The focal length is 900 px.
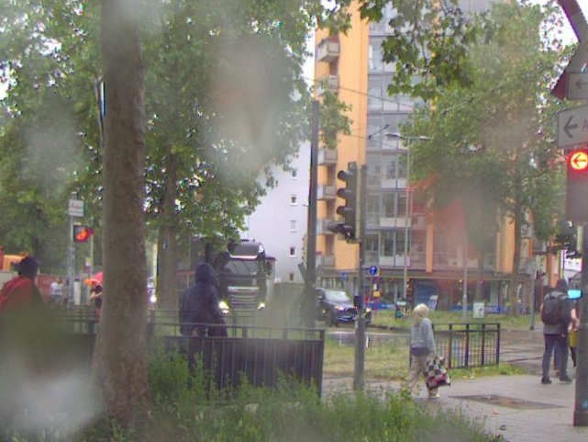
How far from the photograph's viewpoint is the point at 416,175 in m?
57.9

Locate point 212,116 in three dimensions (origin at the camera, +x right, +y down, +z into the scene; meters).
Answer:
(-2.59, -3.12, 28.48)

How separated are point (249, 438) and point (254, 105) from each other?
26.6 metres

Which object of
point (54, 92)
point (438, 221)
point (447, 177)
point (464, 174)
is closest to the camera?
point (54, 92)

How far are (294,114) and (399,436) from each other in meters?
24.1

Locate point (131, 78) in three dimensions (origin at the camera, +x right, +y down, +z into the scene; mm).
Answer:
(-1297, -1083, 7220)

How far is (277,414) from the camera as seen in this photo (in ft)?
26.4

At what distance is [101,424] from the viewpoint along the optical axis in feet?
21.8

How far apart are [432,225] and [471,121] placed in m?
17.6

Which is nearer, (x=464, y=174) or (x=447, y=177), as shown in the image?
(x=464, y=174)

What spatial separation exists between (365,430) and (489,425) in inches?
102

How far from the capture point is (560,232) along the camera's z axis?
11018 millimetres

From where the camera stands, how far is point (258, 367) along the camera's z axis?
1055 cm

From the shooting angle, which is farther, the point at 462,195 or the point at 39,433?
the point at 462,195

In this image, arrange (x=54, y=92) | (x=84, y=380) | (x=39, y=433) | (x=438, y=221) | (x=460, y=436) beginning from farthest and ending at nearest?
(x=438, y=221)
(x=54, y=92)
(x=460, y=436)
(x=84, y=380)
(x=39, y=433)

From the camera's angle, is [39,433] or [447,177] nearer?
[39,433]

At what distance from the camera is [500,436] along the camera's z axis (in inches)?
346

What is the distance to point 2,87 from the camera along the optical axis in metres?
26.3

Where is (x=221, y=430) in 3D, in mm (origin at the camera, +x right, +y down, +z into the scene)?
(-592, 1634, 7230)

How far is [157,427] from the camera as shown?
268 inches

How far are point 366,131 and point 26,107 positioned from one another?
44344 mm

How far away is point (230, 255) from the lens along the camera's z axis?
46.0 metres

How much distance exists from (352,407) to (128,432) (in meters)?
2.83
